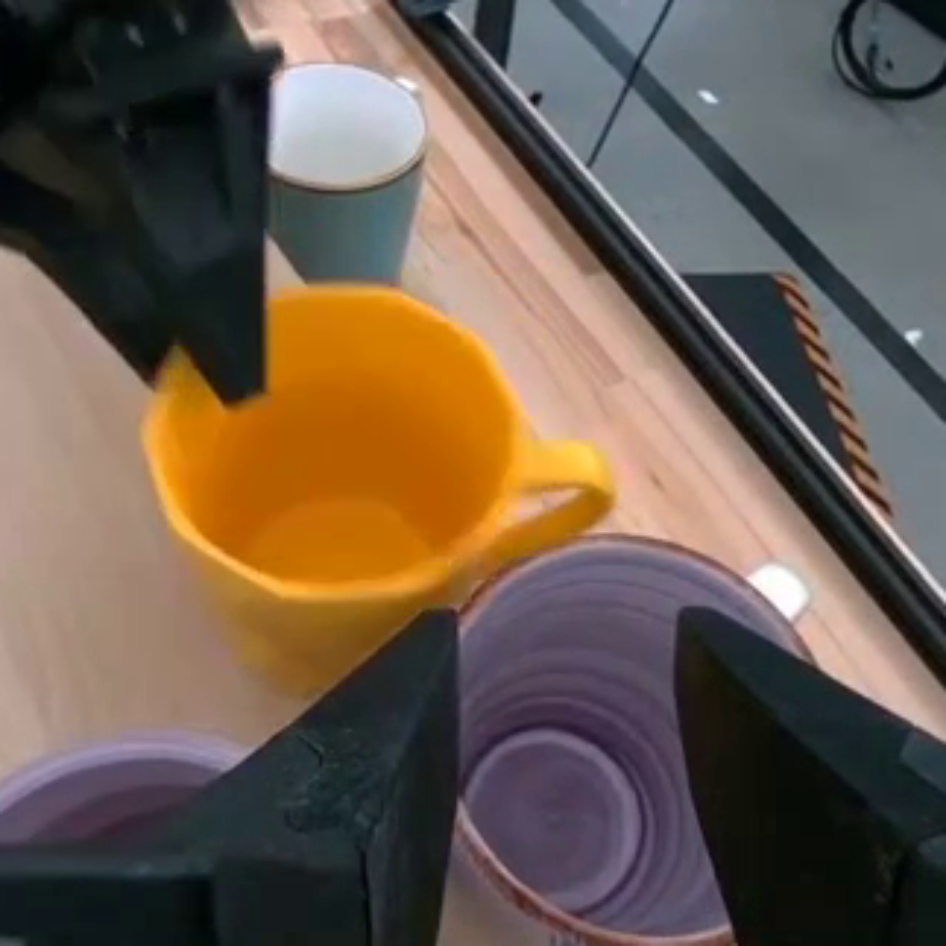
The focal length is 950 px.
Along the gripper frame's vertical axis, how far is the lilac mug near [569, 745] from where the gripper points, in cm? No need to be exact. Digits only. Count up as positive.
-10
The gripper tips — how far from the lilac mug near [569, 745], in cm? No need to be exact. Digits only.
15
